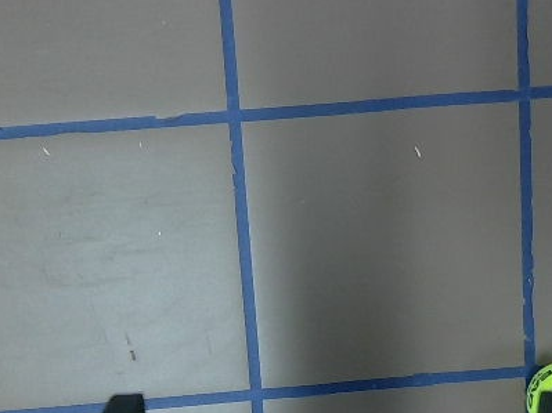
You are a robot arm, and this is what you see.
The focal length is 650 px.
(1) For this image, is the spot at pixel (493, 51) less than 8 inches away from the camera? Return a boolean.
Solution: False
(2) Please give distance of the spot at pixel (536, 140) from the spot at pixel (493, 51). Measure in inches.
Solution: 3.2
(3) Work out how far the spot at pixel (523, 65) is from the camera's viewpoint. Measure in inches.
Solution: 21.0
